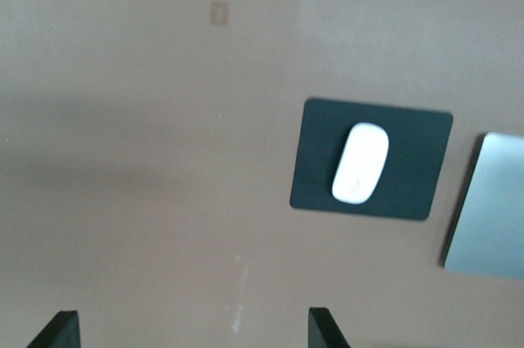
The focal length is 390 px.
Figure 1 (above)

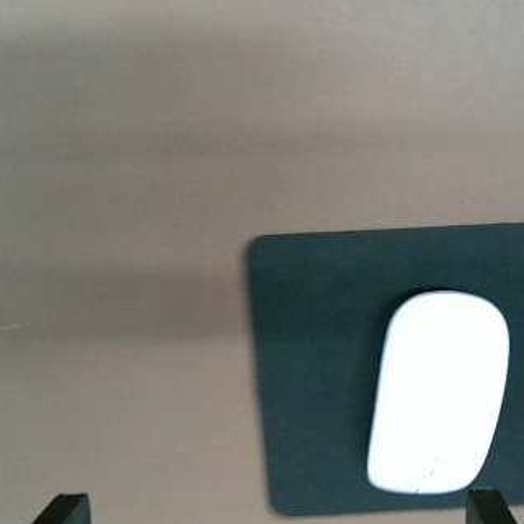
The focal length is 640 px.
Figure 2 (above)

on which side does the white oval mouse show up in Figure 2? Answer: right
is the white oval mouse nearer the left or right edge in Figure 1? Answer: right
